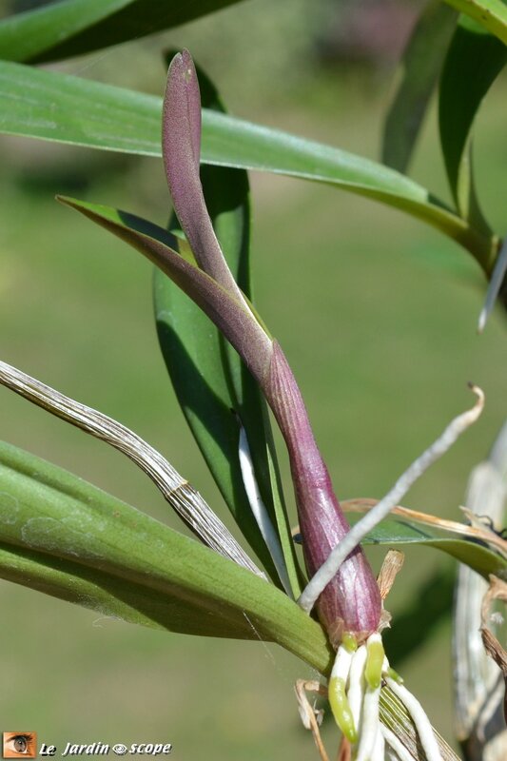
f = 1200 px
the green leaf @ column 223, row 368 z-depth:
251 mm.
the purple-green shoot @ column 272, row 379 size along longest axis:
107 mm.
the white aerial root @ column 389, row 502 actual length:
49 mm.
